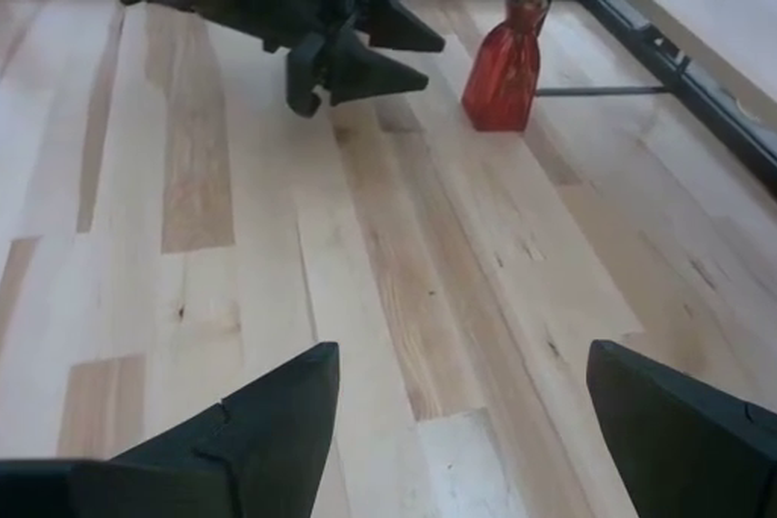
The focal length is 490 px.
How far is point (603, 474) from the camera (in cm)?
27.0
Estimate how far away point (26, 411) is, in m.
0.247
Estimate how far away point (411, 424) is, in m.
0.272
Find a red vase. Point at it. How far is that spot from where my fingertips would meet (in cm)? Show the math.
Where the fingertips would meet: pixel (466, 358), depth ~ 10.9 cm
Red vase: pixel (506, 71), depth ~ 42.7 cm
Ahead = object depth - fingertip depth = 42.7 - 10.9 = 31.8 cm
Right of the fingertips ~ 6.6 cm
Down from the fingertips ~ -19.5 cm
Distance = sqrt(ahead**2 + right**2 + down**2) = sqrt(31.8**2 + 6.6**2 + (-19.5)**2) = 37.9 cm
